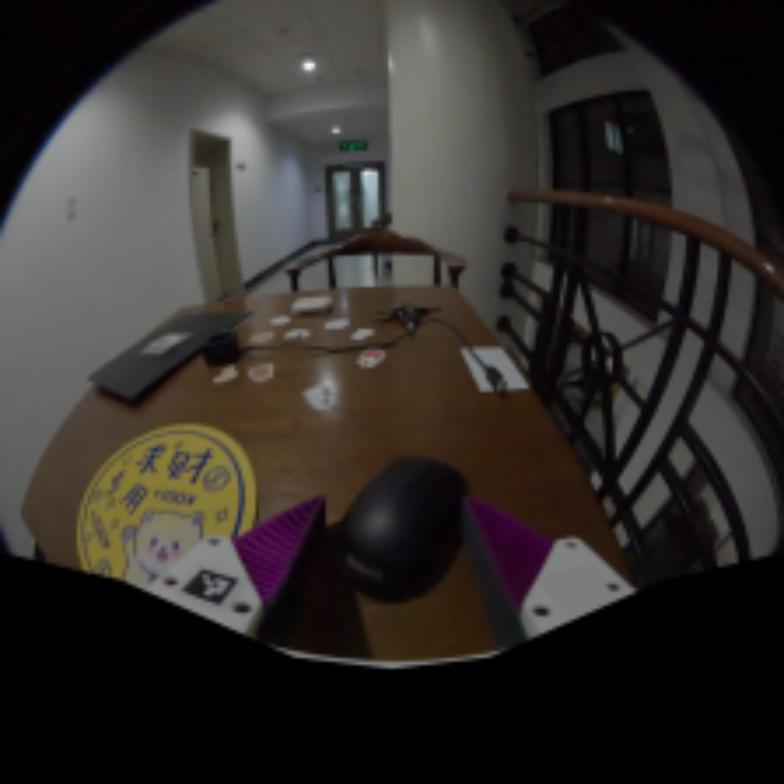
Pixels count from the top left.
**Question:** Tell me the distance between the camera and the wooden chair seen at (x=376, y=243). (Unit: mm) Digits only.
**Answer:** 1244

